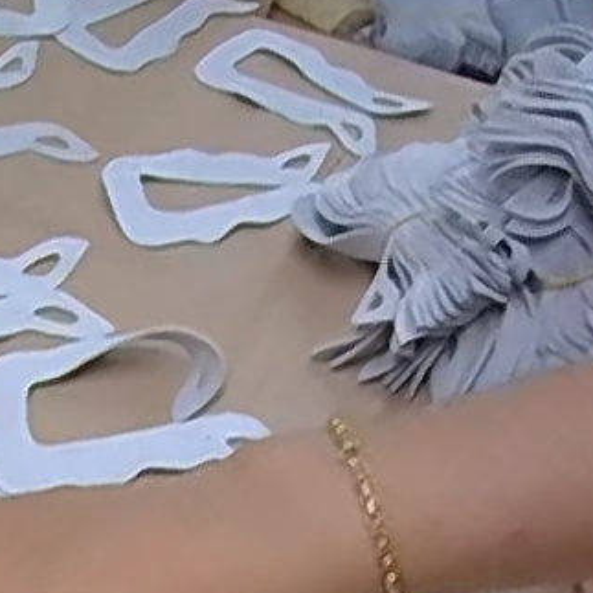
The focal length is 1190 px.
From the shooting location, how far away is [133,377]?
513 millimetres

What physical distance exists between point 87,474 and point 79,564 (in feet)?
0.487

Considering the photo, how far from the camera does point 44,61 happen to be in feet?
2.222

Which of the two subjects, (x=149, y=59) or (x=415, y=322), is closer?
(x=415, y=322)

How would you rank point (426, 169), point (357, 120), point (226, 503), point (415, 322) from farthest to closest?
point (357, 120)
point (426, 169)
point (415, 322)
point (226, 503)

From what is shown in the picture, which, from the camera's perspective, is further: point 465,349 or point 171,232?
point 171,232

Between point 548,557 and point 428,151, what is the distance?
293mm

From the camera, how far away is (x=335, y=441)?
0.338m

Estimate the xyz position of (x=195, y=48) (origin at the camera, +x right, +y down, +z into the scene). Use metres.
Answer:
(-0.061, -0.149, 0.707)

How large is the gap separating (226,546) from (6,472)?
0.570 feet

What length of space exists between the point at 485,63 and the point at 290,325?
0.895 ft

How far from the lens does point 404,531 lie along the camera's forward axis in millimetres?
326

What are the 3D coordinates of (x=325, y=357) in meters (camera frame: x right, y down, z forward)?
(0.013, 0.026, 0.535)

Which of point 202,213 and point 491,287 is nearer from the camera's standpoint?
point 491,287

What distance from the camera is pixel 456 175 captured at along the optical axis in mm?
530

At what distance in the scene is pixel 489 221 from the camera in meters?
0.514

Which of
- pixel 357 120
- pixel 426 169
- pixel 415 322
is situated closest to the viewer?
pixel 415 322

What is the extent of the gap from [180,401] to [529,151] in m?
0.179

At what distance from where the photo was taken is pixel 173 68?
0.698 m

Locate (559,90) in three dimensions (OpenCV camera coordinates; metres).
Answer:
(0.108, -0.085, 0.494)

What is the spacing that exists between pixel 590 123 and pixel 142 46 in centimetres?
31.0

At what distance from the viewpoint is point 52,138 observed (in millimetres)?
617

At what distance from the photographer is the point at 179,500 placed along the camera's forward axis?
1.082 feet
